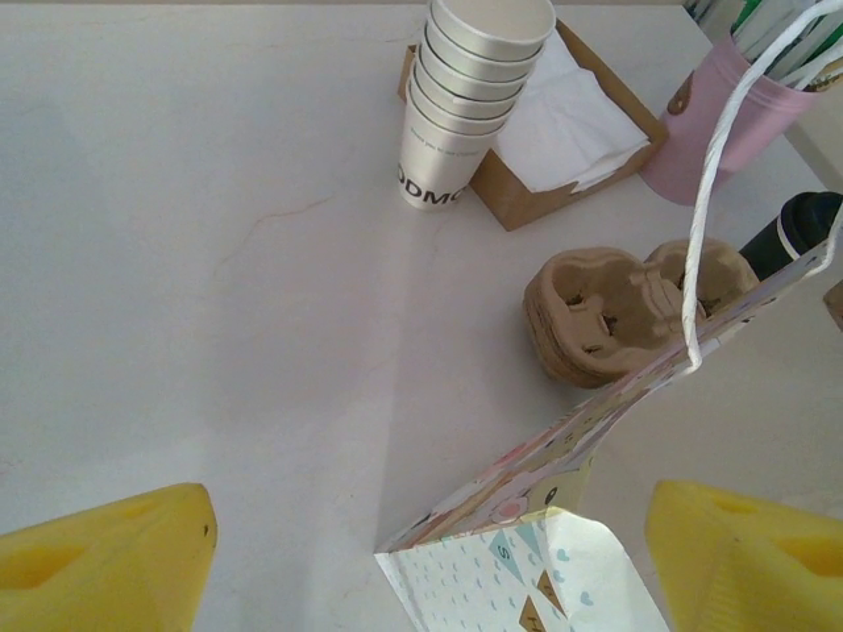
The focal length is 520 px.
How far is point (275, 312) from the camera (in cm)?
41.3
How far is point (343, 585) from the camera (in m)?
0.34
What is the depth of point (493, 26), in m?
0.33
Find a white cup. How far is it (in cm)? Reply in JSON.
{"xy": [502, 29], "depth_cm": 33.3}
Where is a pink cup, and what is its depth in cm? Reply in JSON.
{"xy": [771, 105], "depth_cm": 46.4}
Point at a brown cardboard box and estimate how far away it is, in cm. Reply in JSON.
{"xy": [516, 207], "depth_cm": 48.1}
